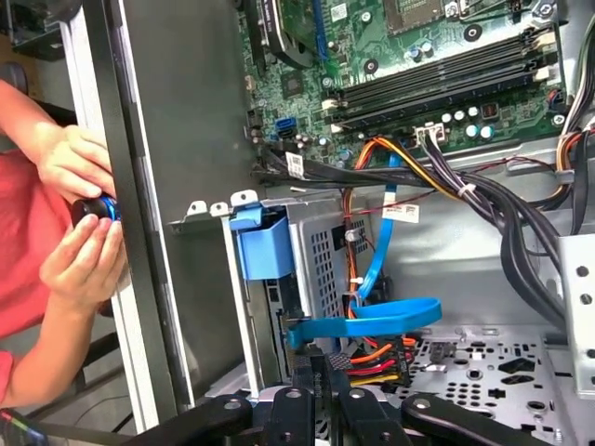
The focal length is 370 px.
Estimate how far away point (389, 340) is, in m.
0.192
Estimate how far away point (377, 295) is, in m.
0.290
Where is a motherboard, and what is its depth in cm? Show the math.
Location: (344, 72)
Endpoints: (245, 83), (563, 83)
Size in the image = 563 - 245 = 318 px
Actual size: about 25.2 cm
Depth = focal length * actual size / size in the image = 370 * 25.2 / 318 = 29.3 cm
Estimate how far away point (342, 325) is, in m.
0.154
